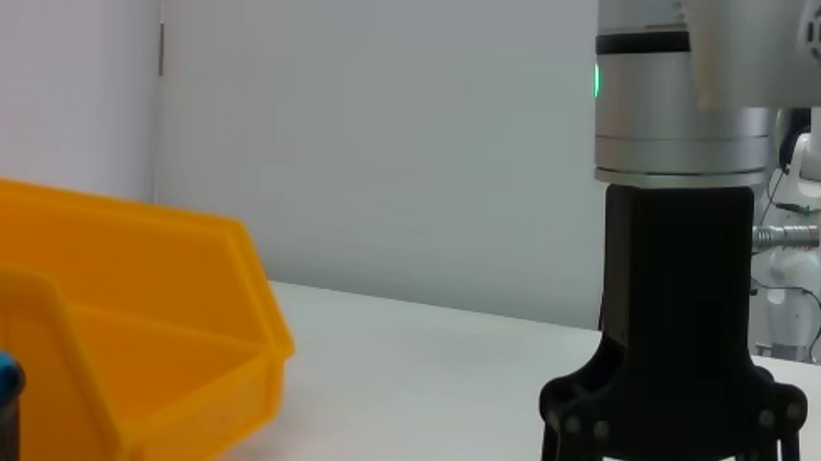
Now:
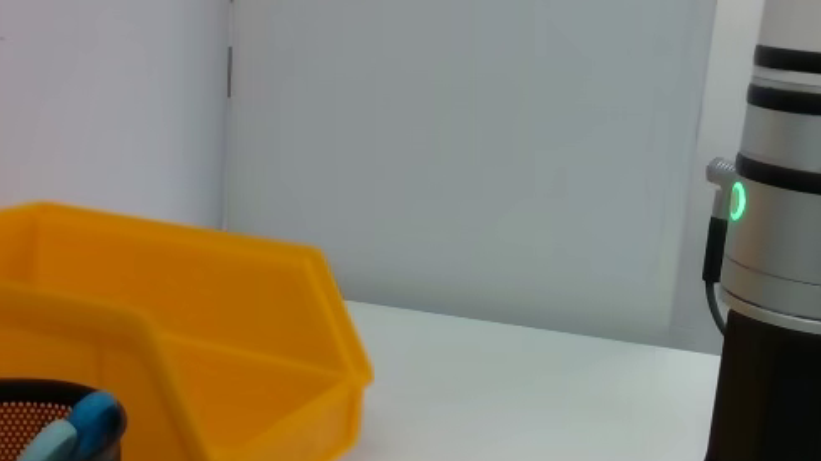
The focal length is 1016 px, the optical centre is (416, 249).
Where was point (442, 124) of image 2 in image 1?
[375, 106]
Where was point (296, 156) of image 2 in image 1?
[228, 136]
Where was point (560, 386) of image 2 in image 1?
[487, 366]
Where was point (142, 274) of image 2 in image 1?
[59, 246]
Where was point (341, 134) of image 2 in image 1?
[274, 115]
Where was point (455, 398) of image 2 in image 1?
[381, 377]
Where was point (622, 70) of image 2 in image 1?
[553, 56]
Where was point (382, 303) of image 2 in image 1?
[313, 286]
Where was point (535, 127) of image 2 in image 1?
[468, 111]
